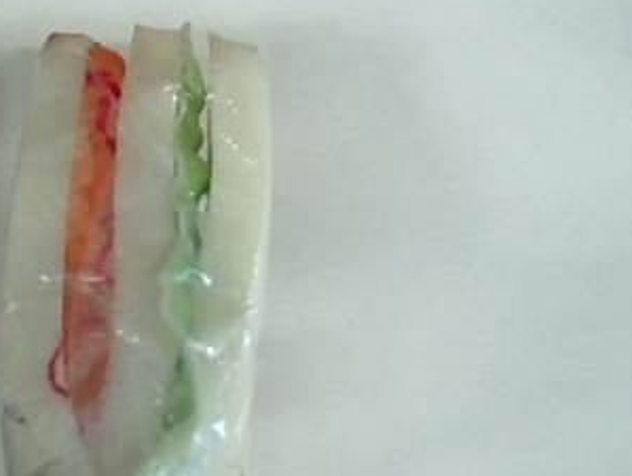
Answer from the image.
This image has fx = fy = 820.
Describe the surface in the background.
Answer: It is a plain, pale whitish surface with faint shadows.
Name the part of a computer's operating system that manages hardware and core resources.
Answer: The kernel
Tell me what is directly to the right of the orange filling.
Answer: A thick white slice, which looks like bread, is directly to the right of the orange filling.
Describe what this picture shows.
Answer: A plastic-wrapped sandwich with white slices and orange and green fillings is on the left side of a plain pale surface.
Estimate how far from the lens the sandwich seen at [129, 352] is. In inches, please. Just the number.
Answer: 4.8
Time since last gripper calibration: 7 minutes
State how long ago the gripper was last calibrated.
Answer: 7 minutes
